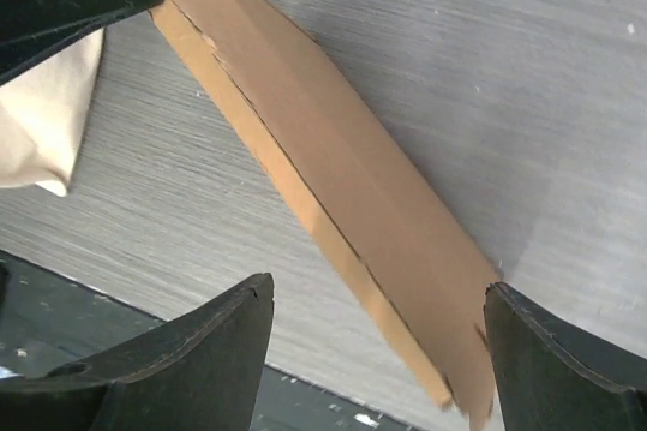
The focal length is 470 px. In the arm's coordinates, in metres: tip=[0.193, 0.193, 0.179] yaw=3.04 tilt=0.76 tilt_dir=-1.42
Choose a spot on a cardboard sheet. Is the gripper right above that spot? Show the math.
Cardboard sheet: pixel (377, 221)
Spot straight below the gripper: (385, 282)
Offset right in the image ≈ -0.006 m
Offset up in the image ≈ 0.019 m
Image right, in the arm's axes = (cos(yaw), sin(yaw)) = (cos(3.04), sin(3.04)) = (-0.995, 0.101)
Image up, in the arm's axes = (-sin(yaw), cos(yaw)) = (-0.101, -0.995)
Move = offset right × image right + offset up × image up = -0.006 × (-0.995, 0.101) + 0.019 × (-0.101, -0.995) = (0.004, -0.020) m
Target = tip + move = (0.193, 0.193) + (0.004, -0.020) = (0.197, 0.173) m
Length of the move = √(0.004² + (-0.020)²) = 0.02040 m
Lined up (within 0.02 m)? 0.02040 ≥ 0.02, so no
